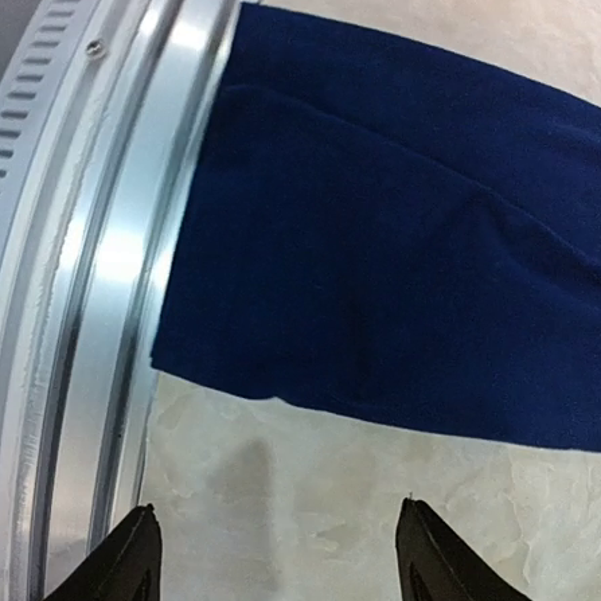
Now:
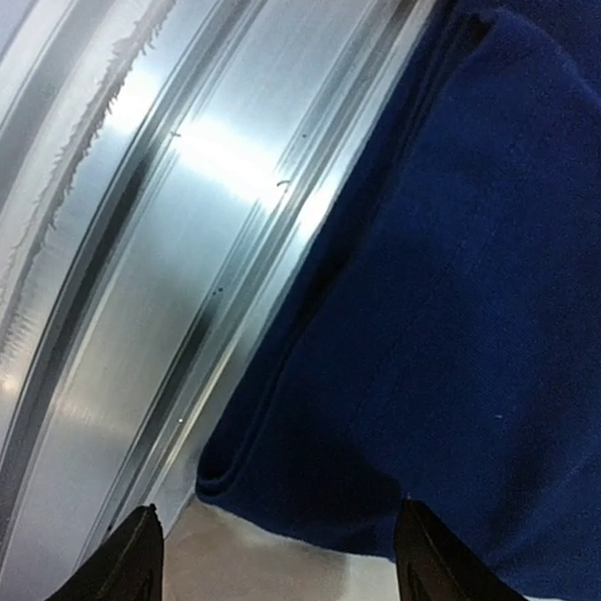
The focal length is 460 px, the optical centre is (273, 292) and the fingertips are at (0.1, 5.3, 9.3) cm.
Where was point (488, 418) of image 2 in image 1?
[313, 289]
